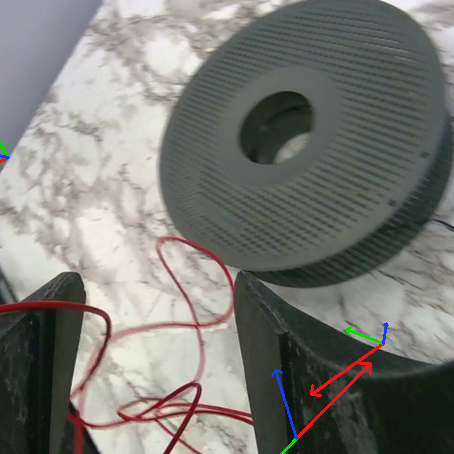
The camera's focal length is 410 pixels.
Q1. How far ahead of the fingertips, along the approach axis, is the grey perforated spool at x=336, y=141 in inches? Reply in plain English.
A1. 4.7 in ahead.

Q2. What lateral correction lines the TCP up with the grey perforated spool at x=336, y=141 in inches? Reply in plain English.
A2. Roughly 4.2 in right for the grey perforated spool at x=336, y=141.

